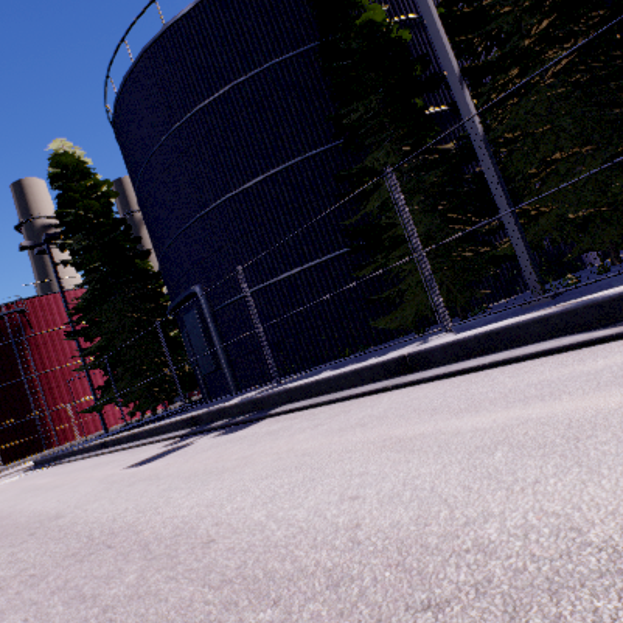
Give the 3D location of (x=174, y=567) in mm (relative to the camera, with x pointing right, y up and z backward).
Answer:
(-550, -1033, -2044)

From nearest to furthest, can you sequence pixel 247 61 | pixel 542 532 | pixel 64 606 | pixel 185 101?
pixel 542 532
pixel 64 606
pixel 247 61
pixel 185 101

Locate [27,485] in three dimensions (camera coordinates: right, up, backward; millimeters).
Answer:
(-5864, -3582, -10524)

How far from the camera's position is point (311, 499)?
7.49ft

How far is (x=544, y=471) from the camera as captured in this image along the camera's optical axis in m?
1.64

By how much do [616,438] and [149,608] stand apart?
1696 millimetres

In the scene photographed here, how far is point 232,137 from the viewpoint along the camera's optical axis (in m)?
15.7

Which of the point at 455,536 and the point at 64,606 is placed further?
the point at 64,606

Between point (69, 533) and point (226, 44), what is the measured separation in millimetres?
15632

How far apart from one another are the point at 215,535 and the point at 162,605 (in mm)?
572

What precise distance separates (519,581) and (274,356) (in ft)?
48.7

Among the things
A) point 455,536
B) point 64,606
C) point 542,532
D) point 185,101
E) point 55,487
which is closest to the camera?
point 542,532

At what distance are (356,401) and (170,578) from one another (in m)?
3.24

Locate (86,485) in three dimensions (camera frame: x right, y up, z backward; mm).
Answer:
(-2823, -2177, -6375)

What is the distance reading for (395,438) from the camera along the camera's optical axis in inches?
112

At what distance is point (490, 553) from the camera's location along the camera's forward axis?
4.13ft

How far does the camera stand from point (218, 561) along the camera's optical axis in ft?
6.33

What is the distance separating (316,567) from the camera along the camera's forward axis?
1.56m

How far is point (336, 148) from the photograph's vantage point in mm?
14769

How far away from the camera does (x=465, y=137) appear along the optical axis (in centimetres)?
1236

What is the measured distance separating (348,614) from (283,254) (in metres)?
14.3

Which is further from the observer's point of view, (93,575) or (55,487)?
(55,487)

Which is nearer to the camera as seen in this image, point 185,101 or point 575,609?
point 575,609
